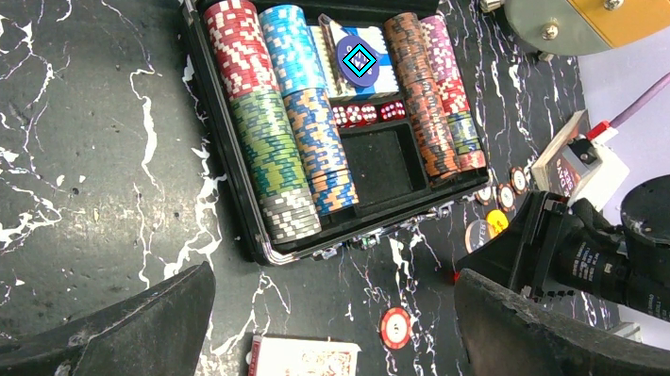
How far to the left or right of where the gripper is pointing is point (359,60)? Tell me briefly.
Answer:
Approximately 2.2cm to the right.
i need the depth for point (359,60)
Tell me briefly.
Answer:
36.2cm, roughly.
